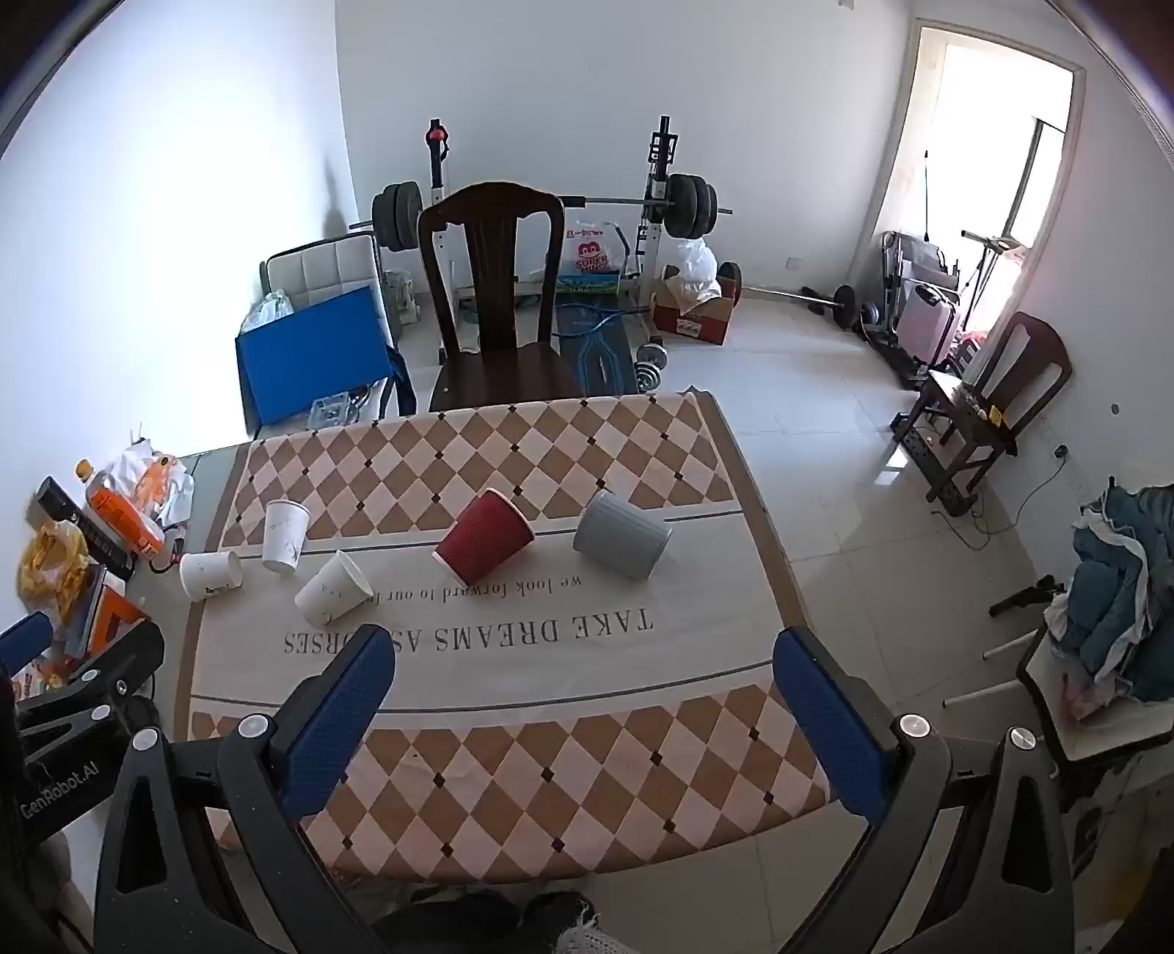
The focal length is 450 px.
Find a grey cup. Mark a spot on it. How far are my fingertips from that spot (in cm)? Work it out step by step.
Where the fingertips would meet: at (585, 623), depth ≈ 12.9 cm
Grey cup: at (617, 534), depth ≈ 53.6 cm
Forward = object depth - fingertip depth = 53.6 - 12.9 = 40.7 cm
Right of the fingertips ≈ 4.1 cm
Down from the fingertips ≈ 0.6 cm
Straight-line distance = √(forward² + right² + down²) = √(40.7² + 4.1² + 0.6²) = 40.9 cm
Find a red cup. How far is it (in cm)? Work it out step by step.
Location: (491, 528)
Edges: (448, 568), (517, 507)
Span in the image = √((517 - 448)² + (568 - 507)²) = 92 px
True span ≈ 11.1 cm
Depth = focal length × true span / span in the image = 450 × 11.1 / 92 = 54.3 cm
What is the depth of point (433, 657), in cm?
50.9
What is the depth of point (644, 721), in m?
0.475
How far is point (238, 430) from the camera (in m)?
1.033
